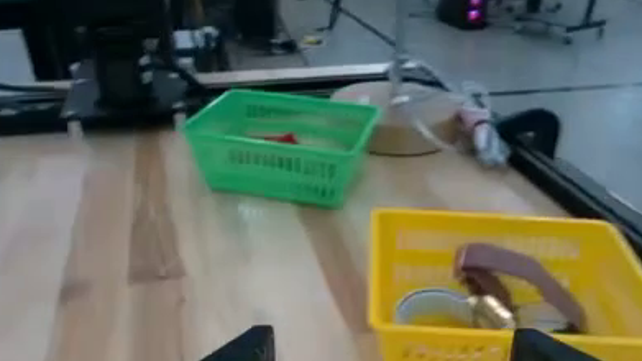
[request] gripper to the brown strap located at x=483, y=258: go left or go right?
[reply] Right.
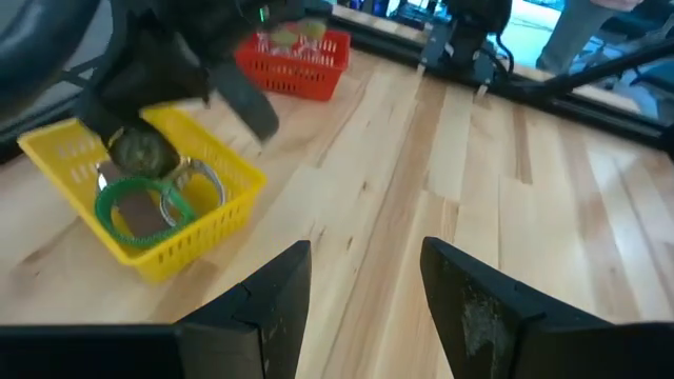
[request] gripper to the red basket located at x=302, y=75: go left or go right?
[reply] Left.
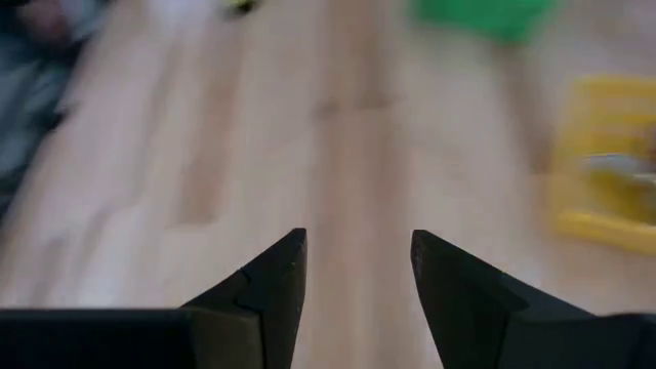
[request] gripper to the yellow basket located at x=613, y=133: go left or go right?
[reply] Right.
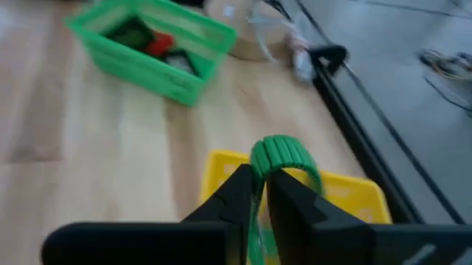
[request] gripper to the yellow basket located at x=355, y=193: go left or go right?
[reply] Right.
